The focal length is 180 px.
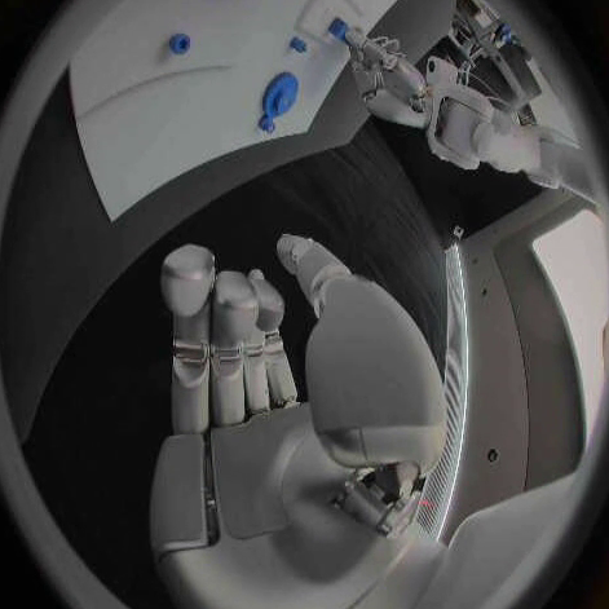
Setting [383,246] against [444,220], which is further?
[444,220]

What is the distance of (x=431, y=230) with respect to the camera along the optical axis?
2.086m

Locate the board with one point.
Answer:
(162, 100)

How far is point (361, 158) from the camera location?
4.251 ft

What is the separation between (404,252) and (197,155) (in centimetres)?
155.2

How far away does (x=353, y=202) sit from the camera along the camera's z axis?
42.00 inches

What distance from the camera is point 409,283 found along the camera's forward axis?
127.2cm

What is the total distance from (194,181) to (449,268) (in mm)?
3145

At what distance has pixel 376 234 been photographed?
1137mm

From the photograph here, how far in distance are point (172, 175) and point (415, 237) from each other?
6.702 ft

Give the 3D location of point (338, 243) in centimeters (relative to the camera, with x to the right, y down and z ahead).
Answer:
(18.0, -25.9, 89.6)

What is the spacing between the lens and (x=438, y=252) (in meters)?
2.116

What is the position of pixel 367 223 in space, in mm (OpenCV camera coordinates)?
(439, -449, 1106)

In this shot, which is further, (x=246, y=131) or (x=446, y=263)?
(x=446, y=263)

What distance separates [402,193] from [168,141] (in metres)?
2.232

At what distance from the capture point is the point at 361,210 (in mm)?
1098

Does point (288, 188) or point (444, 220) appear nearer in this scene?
point (288, 188)

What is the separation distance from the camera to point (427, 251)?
175.2cm
